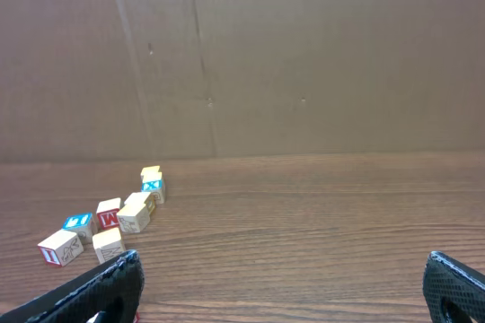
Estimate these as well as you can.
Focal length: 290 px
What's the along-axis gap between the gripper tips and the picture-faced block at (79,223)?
244 mm.
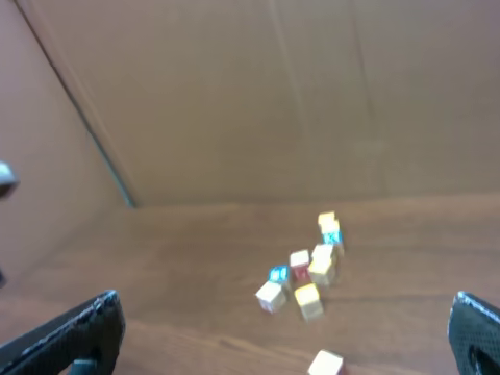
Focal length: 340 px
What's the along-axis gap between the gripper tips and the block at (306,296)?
302 mm.
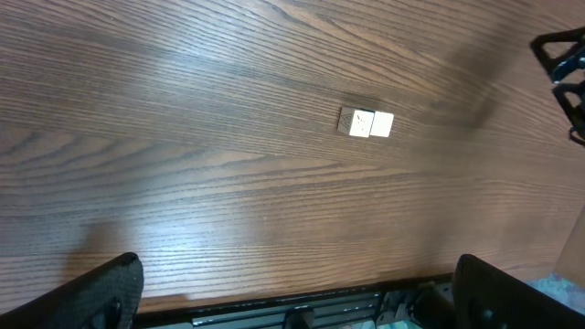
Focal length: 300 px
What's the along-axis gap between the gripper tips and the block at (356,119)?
268 mm.
